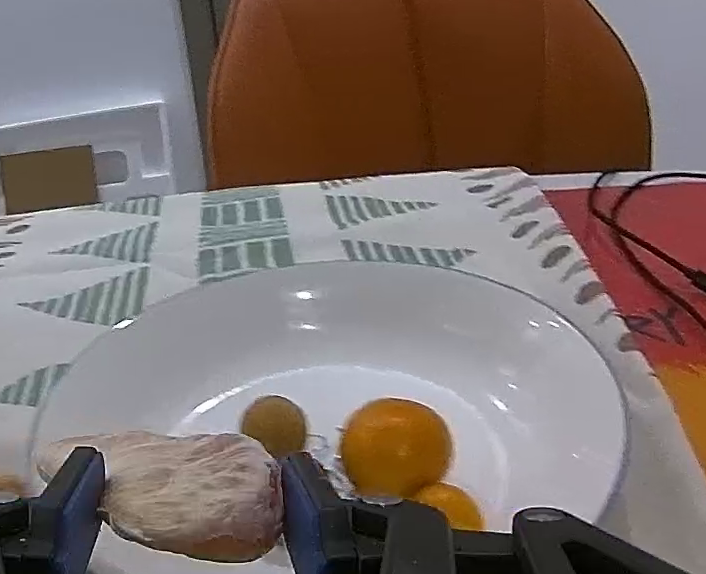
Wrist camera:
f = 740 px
<question>Which of the point at 188,416 or the point at 43,5 is the shorter distance from the camera?</question>
<answer>point at 188,416</answer>
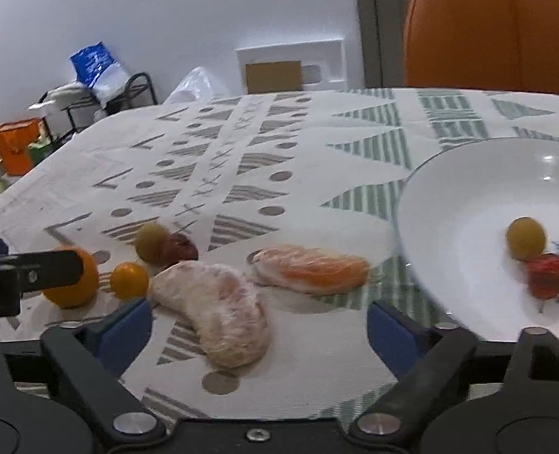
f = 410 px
<question>Which of the point at 547,186 or the point at 168,201 is the shorter distance from the camera?</question>
<answer>point at 547,186</answer>
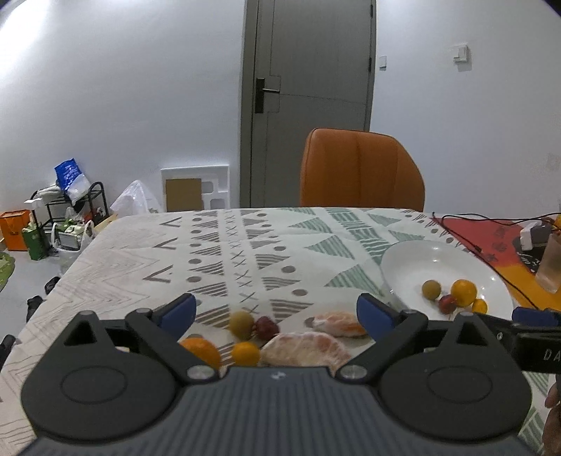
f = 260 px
<question>Which of the point at 441,302 or the point at 372,27 is the shorter distance from the camera?</question>
<answer>point at 441,302</answer>
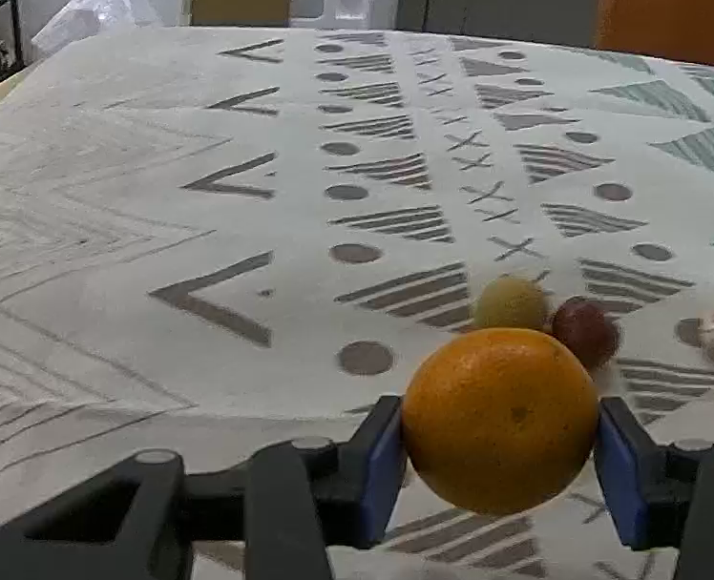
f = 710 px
<question>Which of the point at 134,567 or the point at 496,7 is the shorter distance from the camera?</question>
<answer>point at 134,567</answer>
